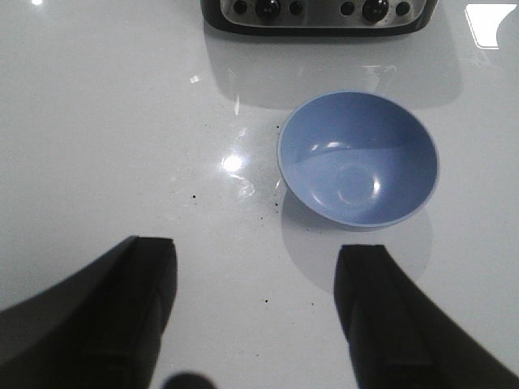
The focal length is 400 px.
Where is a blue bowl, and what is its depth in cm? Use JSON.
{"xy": [358, 158], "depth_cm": 39.4}
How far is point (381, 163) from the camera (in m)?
0.386
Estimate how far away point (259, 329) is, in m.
0.319
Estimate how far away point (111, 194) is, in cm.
37.7
